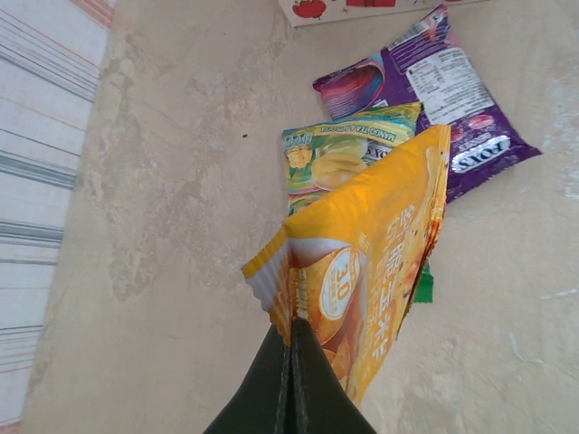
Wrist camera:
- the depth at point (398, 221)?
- Approx. 5.1in.
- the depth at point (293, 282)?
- Approx. 3.5in.
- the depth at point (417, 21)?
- Approx. 13.2in.
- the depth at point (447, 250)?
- Approx. 11.4in.
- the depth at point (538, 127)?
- Approx. 10.9in.
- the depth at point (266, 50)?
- Approx. 16.1in.
